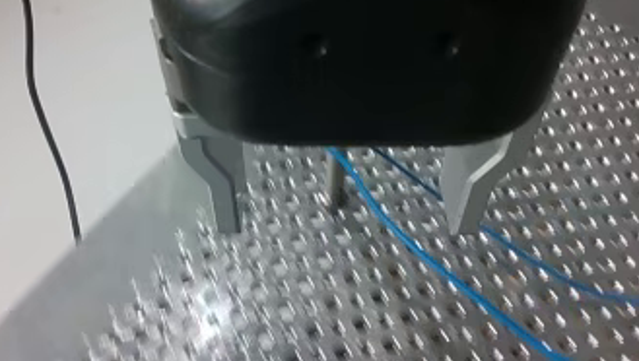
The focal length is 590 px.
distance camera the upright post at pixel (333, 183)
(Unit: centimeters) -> 36 centimeters.
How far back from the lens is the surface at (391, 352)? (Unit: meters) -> About 0.34 meters.
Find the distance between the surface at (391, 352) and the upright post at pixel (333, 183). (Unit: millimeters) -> Somewhere around 105 millimeters.
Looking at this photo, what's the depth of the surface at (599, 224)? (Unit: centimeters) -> Depth: 38 centimeters.
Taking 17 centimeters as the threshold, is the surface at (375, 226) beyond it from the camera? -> Yes.
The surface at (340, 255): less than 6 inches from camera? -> No.
